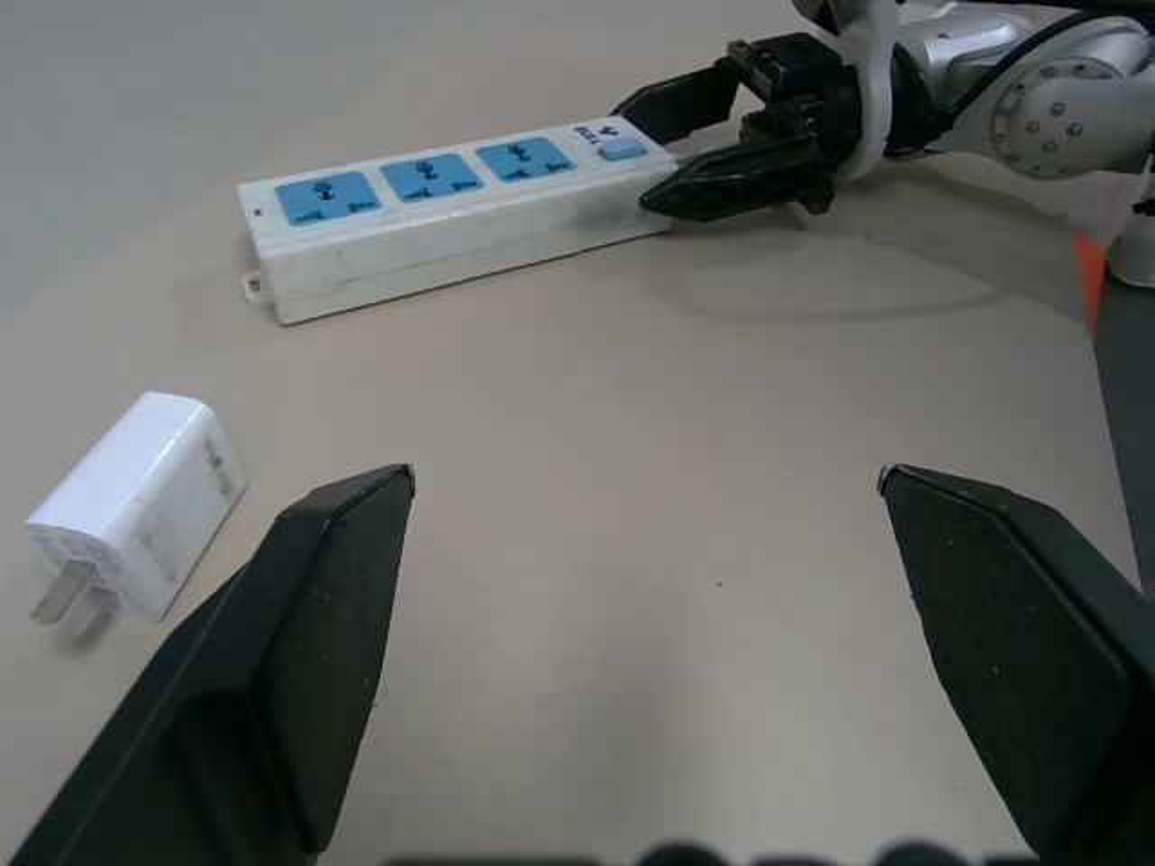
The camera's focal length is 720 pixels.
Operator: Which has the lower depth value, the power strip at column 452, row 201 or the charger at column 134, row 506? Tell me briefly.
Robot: Should be the charger.
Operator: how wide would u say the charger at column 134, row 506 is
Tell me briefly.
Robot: About 39 millimeters across.
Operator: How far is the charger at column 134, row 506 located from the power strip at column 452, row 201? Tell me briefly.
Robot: I'd say 160 millimeters.
